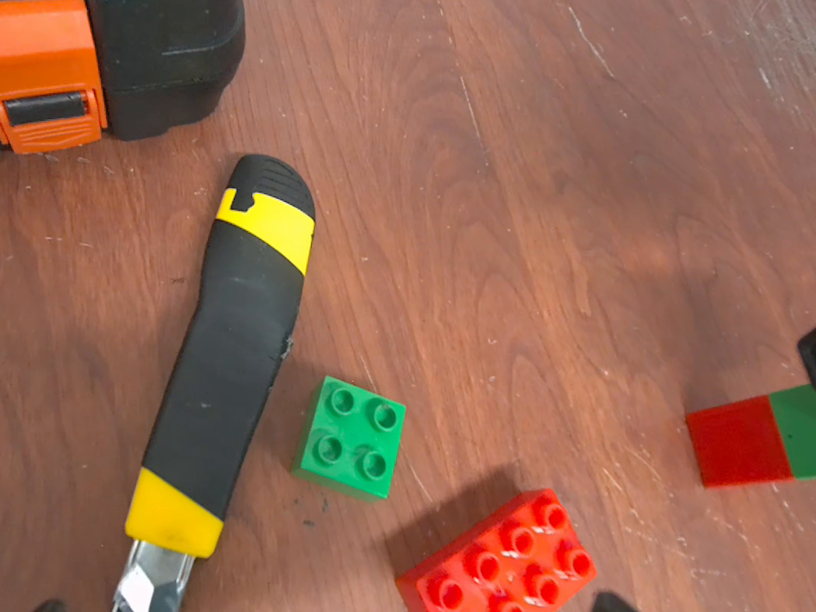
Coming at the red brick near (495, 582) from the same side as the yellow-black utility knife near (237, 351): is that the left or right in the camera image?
left
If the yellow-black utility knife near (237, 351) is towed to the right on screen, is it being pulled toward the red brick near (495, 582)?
yes
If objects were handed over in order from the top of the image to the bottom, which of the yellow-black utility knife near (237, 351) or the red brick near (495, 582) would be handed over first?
the yellow-black utility knife
